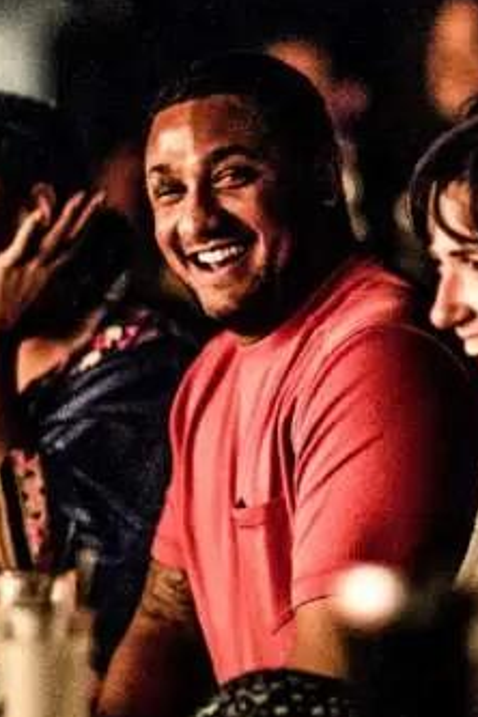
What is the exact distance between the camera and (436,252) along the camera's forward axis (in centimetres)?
401

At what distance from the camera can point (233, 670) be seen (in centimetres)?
462

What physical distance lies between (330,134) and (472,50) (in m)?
0.43

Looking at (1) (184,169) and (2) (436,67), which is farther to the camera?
(1) (184,169)

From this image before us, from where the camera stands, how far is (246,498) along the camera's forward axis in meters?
4.58

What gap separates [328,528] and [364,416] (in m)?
0.12

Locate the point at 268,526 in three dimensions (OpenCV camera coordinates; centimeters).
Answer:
(3, 16, 450)

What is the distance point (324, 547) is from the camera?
14.2ft

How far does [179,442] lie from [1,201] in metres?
0.85

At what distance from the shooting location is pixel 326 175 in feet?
14.2

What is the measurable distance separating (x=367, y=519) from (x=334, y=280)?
25 centimetres

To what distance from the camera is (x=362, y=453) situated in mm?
4262

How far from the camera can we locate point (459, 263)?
13.0 feet

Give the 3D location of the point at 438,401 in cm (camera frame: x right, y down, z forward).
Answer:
(17, 4, 408)

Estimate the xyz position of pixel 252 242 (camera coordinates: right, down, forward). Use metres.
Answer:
(0.01, -0.11, 4.52)

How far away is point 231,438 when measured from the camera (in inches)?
184

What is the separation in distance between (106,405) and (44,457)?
23 centimetres

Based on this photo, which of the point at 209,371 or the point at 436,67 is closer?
the point at 436,67

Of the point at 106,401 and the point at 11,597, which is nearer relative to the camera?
the point at 11,597

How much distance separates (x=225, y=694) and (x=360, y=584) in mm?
260

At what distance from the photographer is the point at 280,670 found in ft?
13.2
